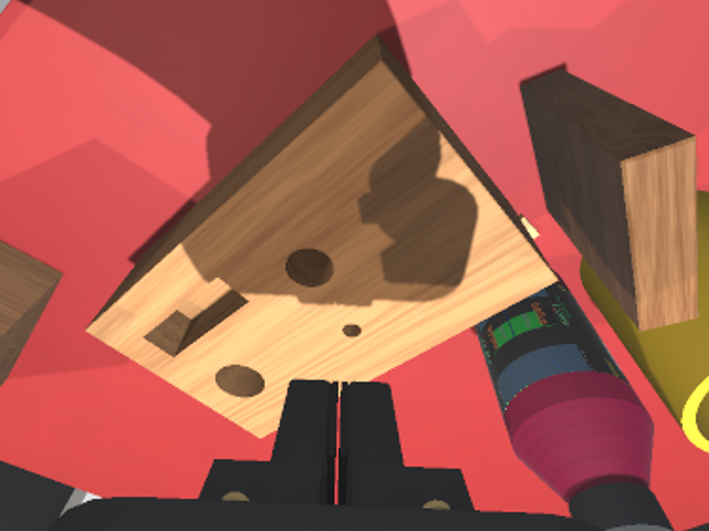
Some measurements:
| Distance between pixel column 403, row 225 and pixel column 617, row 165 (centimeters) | 6.8 centimetres |
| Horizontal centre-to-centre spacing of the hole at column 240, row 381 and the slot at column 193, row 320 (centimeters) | 4.4 centimetres |
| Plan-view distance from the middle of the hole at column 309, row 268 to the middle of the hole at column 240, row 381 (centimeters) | 8.2 centimetres |
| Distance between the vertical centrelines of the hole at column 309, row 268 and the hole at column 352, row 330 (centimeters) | 3.8 centimetres |
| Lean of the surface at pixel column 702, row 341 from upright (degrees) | 0 deg |
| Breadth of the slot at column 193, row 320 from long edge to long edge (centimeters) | 1.8 centimetres |
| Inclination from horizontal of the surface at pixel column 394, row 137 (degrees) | 0 deg |
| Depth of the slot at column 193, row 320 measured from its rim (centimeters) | 2.5 centimetres |
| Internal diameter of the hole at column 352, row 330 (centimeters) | 0.8 centimetres |
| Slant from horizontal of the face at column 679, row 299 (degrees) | 0 deg |
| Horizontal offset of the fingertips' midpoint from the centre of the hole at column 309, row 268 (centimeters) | 1.7 centimetres |
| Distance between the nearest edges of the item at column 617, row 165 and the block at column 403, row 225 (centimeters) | 1.6 centimetres |
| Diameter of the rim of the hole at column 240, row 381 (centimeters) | 2.5 centimetres |
